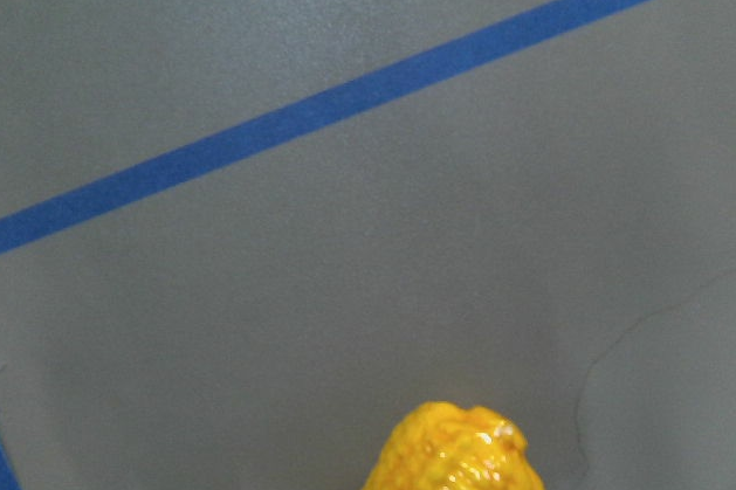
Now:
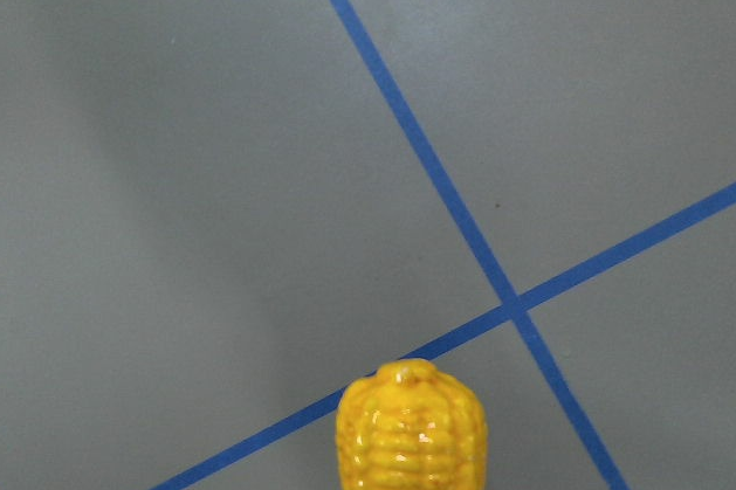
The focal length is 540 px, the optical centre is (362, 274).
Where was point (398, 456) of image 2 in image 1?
moved
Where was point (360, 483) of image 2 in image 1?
moved
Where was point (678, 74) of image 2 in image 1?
out of view
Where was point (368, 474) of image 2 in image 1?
moved
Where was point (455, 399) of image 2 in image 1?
moved
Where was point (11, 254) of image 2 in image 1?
out of view
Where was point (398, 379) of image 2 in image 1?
moved
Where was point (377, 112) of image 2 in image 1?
out of view
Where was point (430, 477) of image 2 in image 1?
moved
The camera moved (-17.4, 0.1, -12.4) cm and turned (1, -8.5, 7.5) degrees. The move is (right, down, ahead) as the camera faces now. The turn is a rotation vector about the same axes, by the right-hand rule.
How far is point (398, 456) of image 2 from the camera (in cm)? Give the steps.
Match in image 1: it moved, so can't triangulate
Depth by eye ≈ 13.9 cm
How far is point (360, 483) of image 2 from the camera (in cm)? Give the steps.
Match in image 1: it moved, so can't triangulate
Depth by eye ≈ 14.2 cm
